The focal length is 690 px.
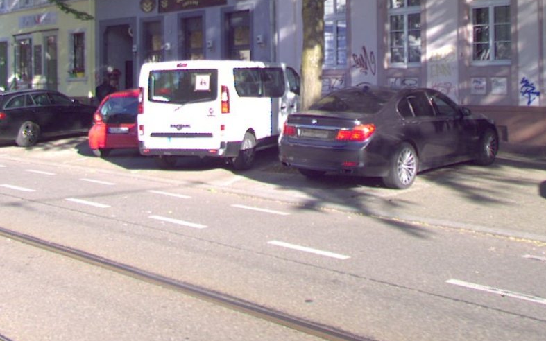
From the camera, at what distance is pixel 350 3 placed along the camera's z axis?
669 inches

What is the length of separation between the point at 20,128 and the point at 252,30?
674cm

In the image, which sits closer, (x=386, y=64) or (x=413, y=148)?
(x=413, y=148)

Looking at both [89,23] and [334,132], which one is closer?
[334,132]

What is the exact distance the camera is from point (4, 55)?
31665mm

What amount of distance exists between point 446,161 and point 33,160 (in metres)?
9.47

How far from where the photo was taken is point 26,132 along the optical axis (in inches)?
733

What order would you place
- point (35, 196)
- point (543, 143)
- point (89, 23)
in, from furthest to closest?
point (89, 23) > point (543, 143) > point (35, 196)

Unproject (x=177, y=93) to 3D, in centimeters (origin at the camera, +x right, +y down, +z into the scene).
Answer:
(-168, -134, 1220)

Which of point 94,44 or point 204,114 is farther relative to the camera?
point 94,44

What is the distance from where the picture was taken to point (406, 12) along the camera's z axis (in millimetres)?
16088

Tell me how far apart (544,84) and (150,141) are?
788 cm

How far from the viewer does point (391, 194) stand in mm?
10164

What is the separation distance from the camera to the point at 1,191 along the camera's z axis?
11.1 meters

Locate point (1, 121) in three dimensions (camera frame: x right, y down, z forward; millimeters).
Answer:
(-6856, -1214, 17650)

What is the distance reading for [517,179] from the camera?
11.4 m

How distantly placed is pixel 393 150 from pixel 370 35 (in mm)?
7424

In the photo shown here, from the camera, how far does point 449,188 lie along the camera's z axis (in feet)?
35.0

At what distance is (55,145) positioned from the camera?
65.4 feet

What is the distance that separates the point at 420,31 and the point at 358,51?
5.28 ft

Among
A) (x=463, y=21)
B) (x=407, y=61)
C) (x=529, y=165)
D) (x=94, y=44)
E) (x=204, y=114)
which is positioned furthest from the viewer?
(x=94, y=44)

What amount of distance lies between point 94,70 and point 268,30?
9212 millimetres

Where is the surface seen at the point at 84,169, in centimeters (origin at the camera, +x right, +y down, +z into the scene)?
(-383, -4, 1431)
